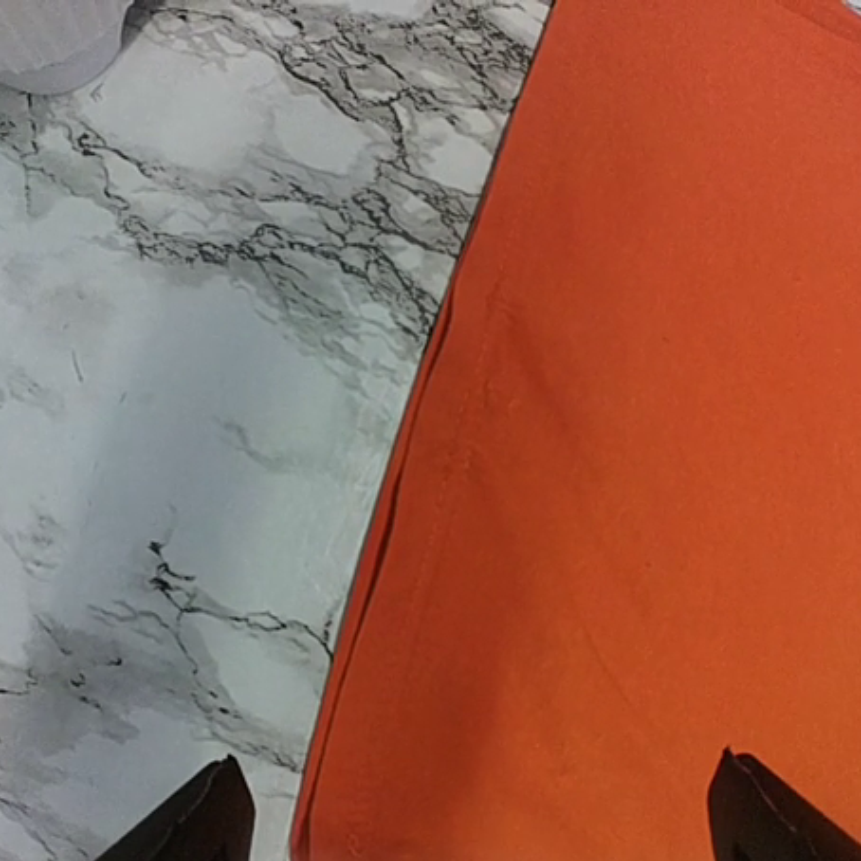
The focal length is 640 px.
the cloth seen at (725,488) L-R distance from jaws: right: 3 in
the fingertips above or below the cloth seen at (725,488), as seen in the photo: below
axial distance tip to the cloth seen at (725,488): 5 in
